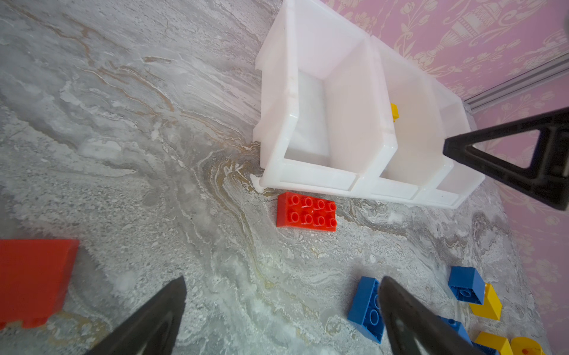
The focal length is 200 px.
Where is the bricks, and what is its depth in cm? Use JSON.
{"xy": [306, 211], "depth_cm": 20.7}
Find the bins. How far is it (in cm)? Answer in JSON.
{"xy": [347, 101], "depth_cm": 25.0}
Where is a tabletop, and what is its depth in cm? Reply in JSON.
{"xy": [123, 138], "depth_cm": 16.0}
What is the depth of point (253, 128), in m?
0.223
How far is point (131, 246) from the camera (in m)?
0.146
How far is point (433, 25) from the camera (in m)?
0.433
